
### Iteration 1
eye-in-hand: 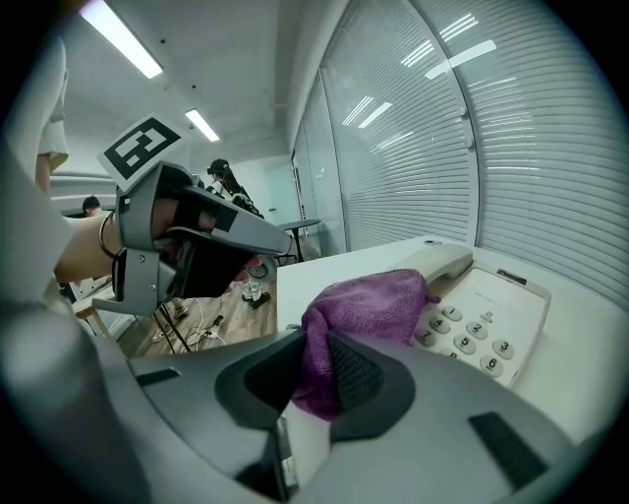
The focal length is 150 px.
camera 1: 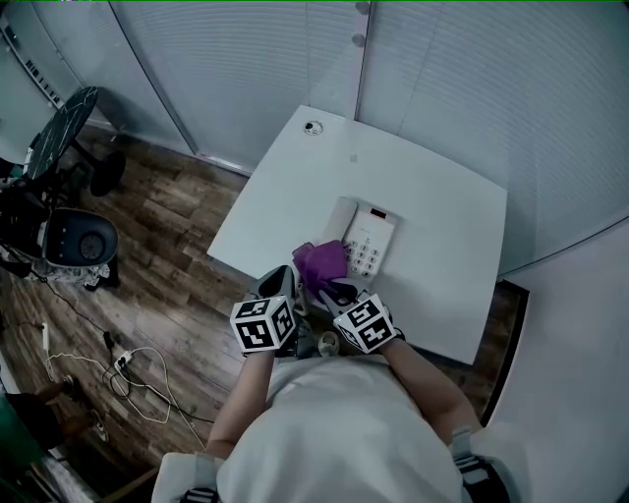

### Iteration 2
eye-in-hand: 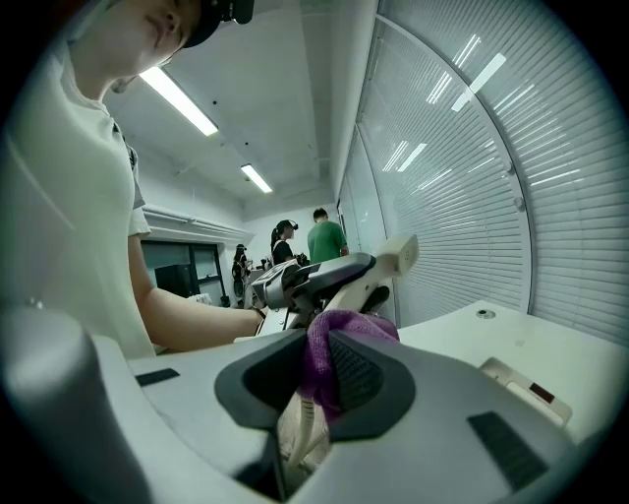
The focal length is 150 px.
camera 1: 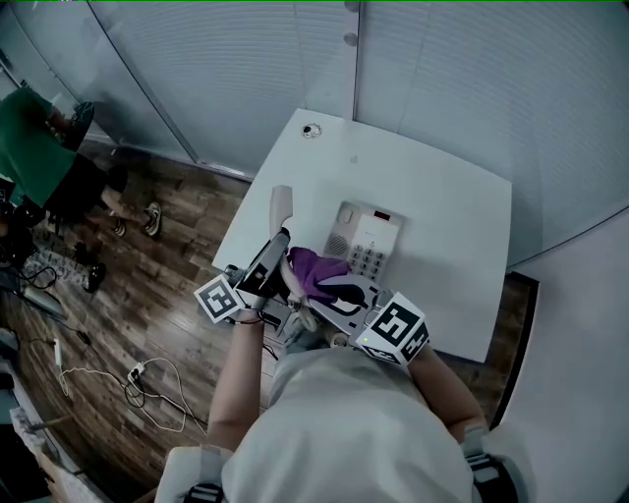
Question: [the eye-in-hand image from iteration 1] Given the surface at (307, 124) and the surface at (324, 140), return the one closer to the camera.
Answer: surface at (324, 140)

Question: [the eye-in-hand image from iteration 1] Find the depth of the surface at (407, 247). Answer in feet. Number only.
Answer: 1.4

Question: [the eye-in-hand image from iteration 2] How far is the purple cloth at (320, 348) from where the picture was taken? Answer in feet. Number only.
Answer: 0.3

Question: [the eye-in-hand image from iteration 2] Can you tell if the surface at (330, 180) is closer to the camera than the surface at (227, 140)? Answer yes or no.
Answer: no

